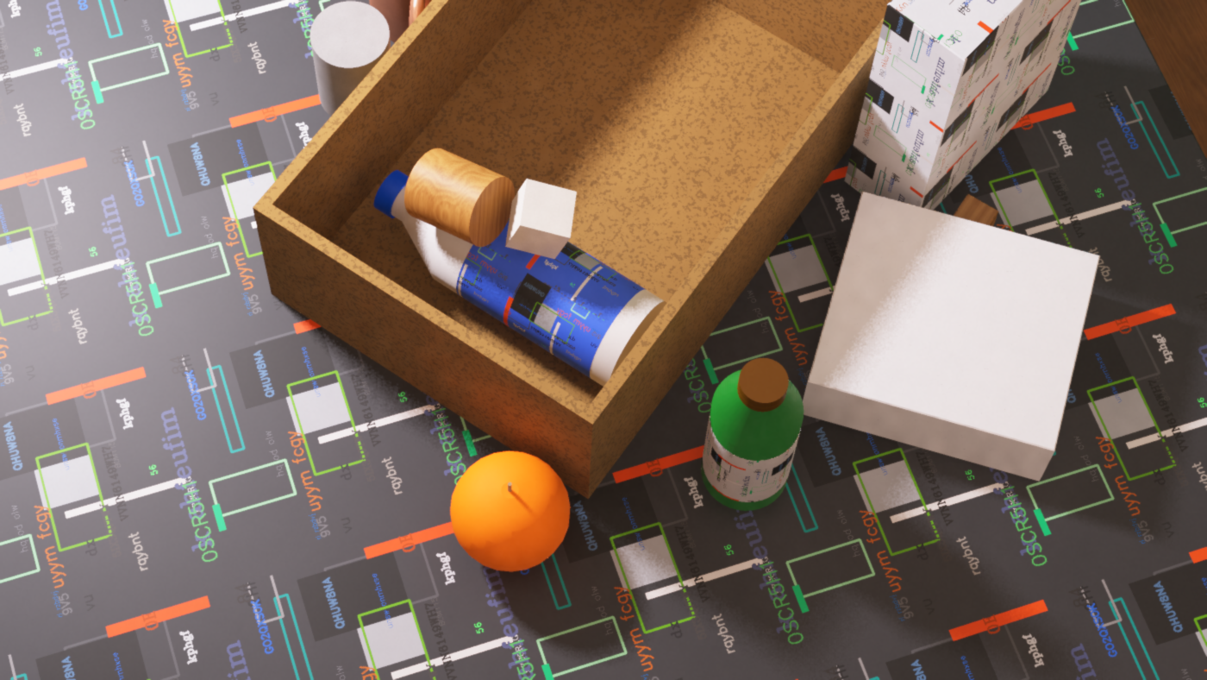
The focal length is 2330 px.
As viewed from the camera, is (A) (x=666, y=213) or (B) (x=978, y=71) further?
(A) (x=666, y=213)

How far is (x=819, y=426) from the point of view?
1.544 meters

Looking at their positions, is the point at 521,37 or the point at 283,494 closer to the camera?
the point at 283,494

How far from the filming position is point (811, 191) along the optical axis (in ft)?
5.269

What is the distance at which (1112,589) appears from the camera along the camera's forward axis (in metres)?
1.499

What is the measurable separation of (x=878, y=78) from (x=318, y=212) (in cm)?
37.9

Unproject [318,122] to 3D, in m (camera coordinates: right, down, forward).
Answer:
(-0.200, -0.152, 1.635)

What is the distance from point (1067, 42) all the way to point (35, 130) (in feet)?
2.418

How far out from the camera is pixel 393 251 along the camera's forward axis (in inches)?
62.55

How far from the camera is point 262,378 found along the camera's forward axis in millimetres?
1548

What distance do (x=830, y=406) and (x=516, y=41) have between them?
361 millimetres

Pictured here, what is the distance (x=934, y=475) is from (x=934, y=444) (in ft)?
0.066

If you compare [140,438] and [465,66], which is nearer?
[140,438]

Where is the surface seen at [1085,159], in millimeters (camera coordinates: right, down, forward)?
(340, -127, 1640)

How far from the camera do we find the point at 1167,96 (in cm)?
166.5

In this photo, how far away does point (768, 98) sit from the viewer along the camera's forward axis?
165.1 centimetres

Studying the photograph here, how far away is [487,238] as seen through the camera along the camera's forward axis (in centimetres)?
149.8
